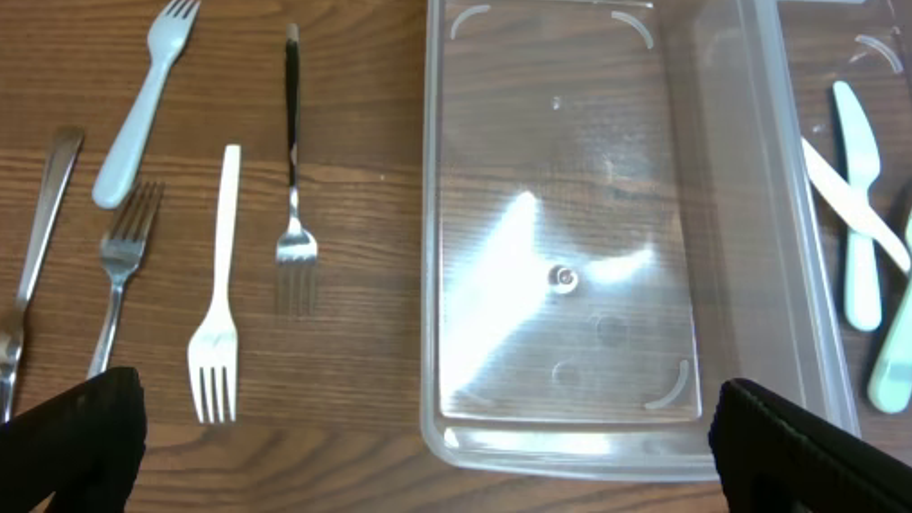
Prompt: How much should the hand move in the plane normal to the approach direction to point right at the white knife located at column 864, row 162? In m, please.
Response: Go 0.291 m right and 0.082 m down.

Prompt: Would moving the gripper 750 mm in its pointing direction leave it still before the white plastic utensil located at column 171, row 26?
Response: No

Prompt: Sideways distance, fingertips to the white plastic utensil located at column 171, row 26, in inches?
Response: Should be 7.0 in left.

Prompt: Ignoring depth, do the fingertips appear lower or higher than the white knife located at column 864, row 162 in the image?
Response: In the image, the fingertips appear lower than the white knife located at column 864, row 162.

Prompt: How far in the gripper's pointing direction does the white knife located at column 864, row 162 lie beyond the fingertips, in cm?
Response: The white knife located at column 864, row 162 is 28.9 cm ahead.

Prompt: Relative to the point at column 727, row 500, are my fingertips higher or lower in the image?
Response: In the image, the fingertips appear higher than the point at column 727, row 500.

